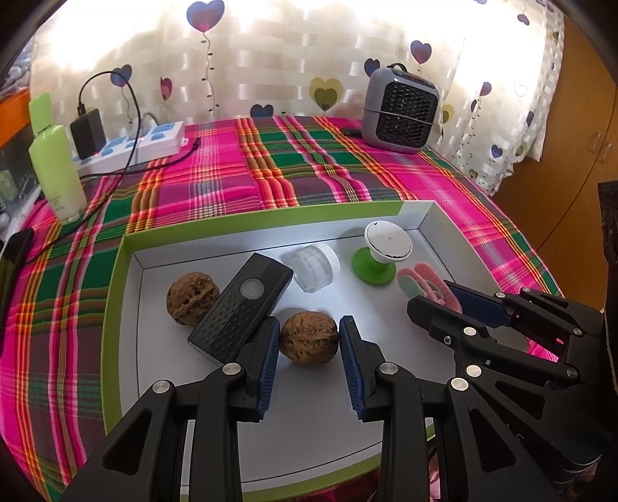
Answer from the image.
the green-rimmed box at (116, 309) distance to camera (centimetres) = 9.5
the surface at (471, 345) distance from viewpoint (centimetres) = 8.5
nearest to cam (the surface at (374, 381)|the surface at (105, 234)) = surface at (374, 381)
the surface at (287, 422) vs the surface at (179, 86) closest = surface at (287, 422)
